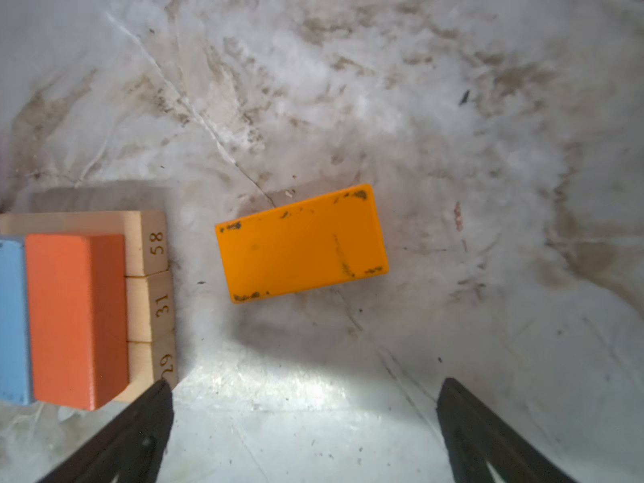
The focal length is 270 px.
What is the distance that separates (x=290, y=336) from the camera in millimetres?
111

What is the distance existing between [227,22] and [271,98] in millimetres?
34

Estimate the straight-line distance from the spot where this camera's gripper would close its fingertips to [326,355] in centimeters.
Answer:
1.8

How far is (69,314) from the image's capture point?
92 millimetres

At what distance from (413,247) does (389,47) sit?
2.66 inches

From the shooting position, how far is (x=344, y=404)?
0.361 feet

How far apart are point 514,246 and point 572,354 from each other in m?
0.039

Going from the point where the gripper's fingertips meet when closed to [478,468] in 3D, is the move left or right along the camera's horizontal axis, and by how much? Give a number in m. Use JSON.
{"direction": "right", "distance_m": 0.052}

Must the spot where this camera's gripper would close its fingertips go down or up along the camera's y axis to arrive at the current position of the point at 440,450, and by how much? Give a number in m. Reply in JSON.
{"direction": "down", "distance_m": 0.024}

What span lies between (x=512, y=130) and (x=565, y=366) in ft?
0.254

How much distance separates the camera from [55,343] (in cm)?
9.4

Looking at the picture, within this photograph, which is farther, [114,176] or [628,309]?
[114,176]

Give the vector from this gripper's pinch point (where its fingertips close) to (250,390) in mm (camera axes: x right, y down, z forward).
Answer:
(-24, 10, 21)

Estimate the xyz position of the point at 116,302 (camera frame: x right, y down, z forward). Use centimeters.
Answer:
(-8.0, 2.2, 10.1)

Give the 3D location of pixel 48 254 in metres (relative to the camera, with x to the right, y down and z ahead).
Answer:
(-0.099, 0.005, 0.092)

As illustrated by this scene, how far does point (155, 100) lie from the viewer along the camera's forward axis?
0.112 metres

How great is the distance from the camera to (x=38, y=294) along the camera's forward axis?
0.094 m

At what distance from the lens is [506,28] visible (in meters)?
0.092

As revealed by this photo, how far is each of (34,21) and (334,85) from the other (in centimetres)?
14.6

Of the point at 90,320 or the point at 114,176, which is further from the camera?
the point at 114,176

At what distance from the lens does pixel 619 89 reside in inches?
3.52

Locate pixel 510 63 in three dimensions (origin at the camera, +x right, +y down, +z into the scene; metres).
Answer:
(0.062, -0.055, 0.093)

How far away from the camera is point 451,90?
96 millimetres

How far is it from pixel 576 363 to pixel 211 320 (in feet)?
0.445
